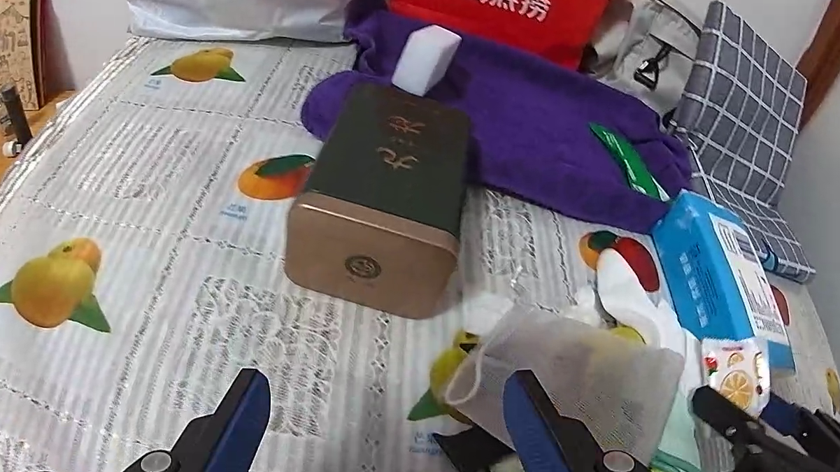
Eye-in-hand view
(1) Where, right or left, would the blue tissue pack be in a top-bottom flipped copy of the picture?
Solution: Right.
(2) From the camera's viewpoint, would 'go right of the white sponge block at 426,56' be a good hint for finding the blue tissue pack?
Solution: Yes.
